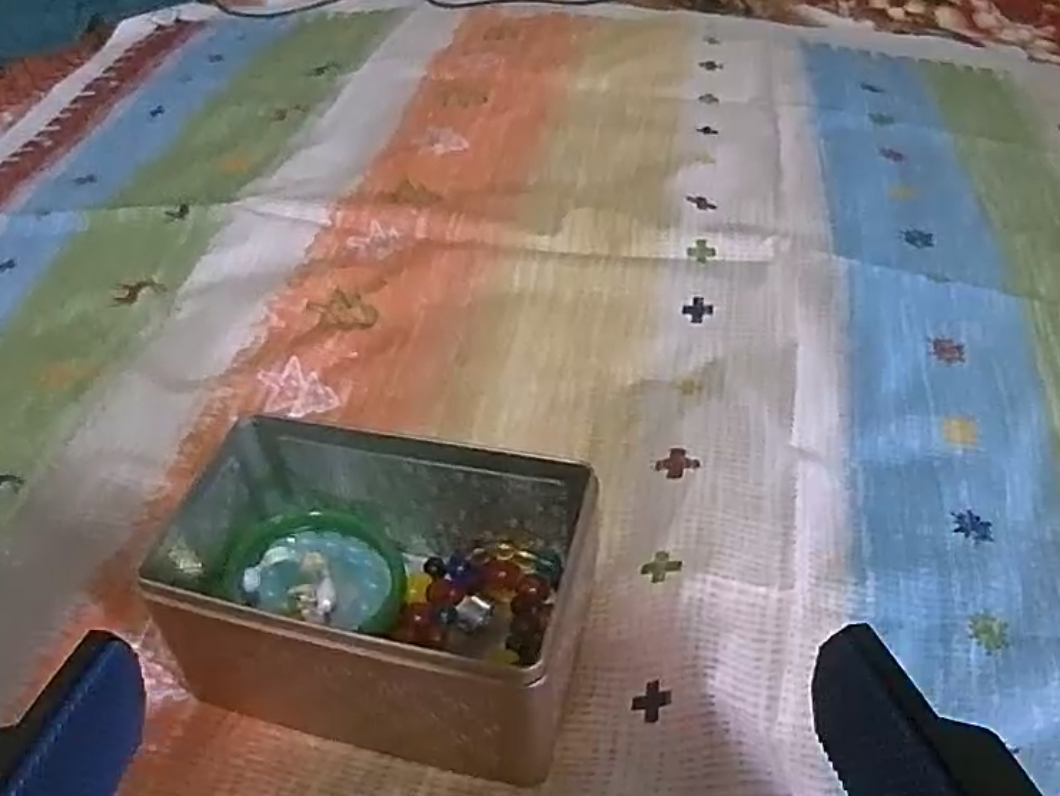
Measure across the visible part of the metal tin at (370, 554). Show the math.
True span: about 11.0 cm
Edges: (333, 738), (395, 437)
Apparent span = sqrt((395 - 333)^2 + (738 - 437)^2) = 307 px
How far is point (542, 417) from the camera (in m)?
0.405
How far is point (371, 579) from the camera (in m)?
0.341
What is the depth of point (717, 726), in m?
0.277
